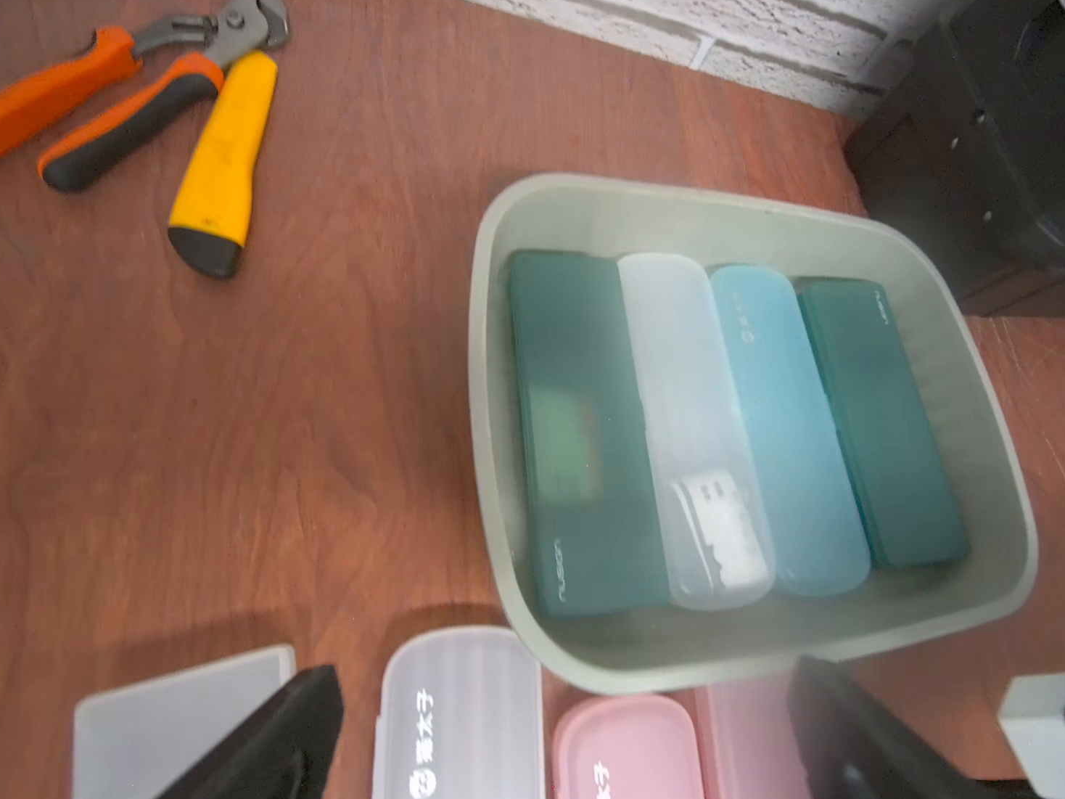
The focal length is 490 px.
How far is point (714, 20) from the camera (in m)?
0.44
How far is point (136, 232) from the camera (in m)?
0.27
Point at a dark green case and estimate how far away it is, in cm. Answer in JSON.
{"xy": [907, 501], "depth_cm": 32.4}
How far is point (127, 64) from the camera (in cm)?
28.4
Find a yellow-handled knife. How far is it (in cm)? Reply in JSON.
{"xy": [210, 217], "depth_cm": 26.3}
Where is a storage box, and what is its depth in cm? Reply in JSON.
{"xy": [747, 223], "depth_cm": 33.1}
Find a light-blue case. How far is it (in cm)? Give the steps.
Position in the image: (805, 486)
Endpoints: (758, 267), (829, 595)
Apparent size = sqrt((829 - 758)^2 + (595 - 267)^2) = 336 px
Actual size ≈ 21.4 cm
Distance from the camera = focal length * actual size / apparent size = 490 * 21.4 / 336 = 31.2 cm
